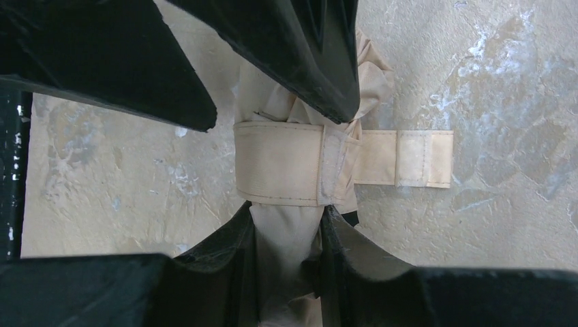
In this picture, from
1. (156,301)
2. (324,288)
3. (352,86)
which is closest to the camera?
(156,301)

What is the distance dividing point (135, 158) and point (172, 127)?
3.3 cm

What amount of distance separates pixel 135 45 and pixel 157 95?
0.064ft

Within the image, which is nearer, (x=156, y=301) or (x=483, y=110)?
(x=156, y=301)

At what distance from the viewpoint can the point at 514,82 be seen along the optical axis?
14.2 cm

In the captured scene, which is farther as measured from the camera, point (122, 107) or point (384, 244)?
point (384, 244)

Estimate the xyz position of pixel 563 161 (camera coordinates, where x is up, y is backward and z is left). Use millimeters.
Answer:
(3, -144, -132)

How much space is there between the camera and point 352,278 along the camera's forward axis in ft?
0.24

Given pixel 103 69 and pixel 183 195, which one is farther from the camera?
pixel 183 195

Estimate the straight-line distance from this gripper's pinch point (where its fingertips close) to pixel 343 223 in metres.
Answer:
0.04

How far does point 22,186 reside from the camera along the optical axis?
205 mm

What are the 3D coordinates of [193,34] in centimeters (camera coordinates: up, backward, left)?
(7.6, -16.7, 5.7)

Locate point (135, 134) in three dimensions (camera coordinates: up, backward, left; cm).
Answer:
(2.1, -18.4, 10.0)

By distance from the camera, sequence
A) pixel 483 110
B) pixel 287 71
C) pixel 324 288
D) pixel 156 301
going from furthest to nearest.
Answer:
pixel 483 110 > pixel 324 288 > pixel 287 71 > pixel 156 301

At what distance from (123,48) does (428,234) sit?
16.6 centimetres

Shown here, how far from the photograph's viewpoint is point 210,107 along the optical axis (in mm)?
141

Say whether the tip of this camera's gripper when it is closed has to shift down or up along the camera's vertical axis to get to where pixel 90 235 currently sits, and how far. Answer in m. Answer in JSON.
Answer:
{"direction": "down", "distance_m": 0.021}

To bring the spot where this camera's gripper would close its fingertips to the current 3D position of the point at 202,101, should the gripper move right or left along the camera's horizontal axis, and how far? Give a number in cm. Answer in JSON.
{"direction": "left", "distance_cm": 4.1}

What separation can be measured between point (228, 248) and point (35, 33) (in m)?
0.08

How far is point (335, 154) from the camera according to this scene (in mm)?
109

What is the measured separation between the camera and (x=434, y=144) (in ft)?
0.50

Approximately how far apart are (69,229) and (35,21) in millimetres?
170

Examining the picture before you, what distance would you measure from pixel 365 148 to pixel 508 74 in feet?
0.25

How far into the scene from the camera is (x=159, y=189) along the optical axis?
0.19m

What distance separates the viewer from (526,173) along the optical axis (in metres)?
0.15

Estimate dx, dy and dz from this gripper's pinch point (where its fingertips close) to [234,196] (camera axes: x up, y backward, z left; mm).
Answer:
(9, -31, 34)

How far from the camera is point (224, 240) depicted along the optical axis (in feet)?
0.30
